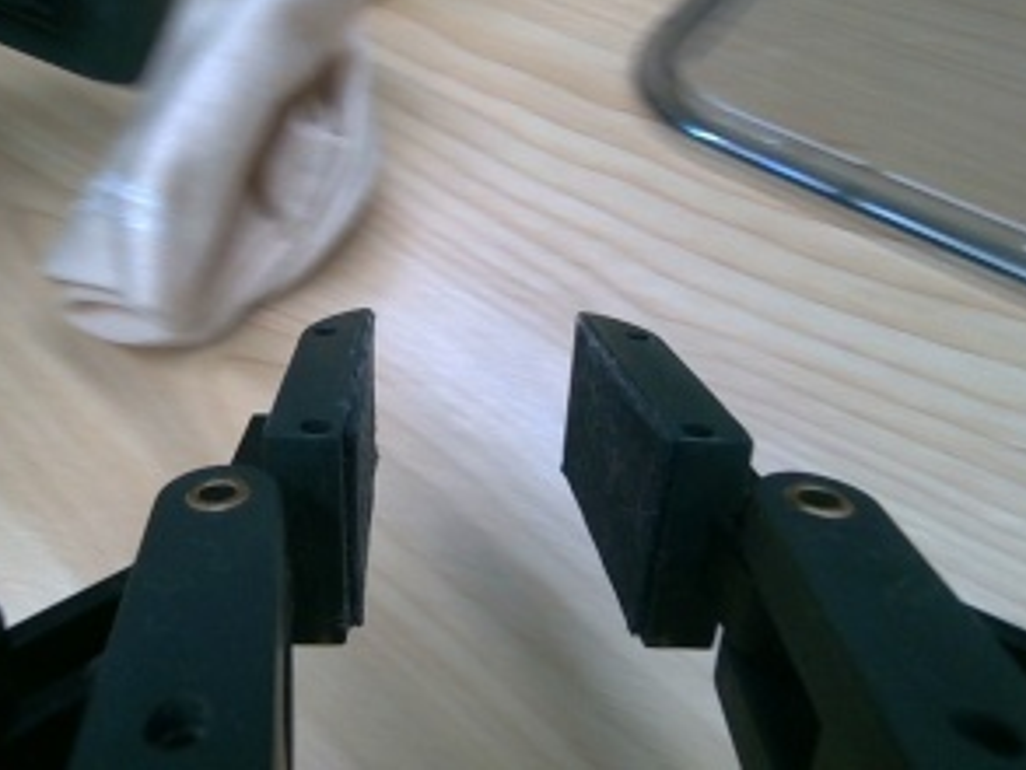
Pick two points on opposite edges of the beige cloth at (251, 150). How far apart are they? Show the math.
Physical size ≈ 4.8 cm
Endpoints: (144, 96), (359, 205)
Apparent size = √((359 − 144)² + (205 − 96)²) = 241 px
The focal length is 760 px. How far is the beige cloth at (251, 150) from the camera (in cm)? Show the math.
Depth = focal length × physical size / apparent size = 760 × 4.8 / 241 = 15.1 cm
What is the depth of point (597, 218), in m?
0.168
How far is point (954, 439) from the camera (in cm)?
13.2
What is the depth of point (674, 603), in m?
0.080
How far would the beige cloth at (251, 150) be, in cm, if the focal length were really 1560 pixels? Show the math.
Depth = focal length × physical size / apparent size = 1560 × 4.8 / 241 = 31.1 cm
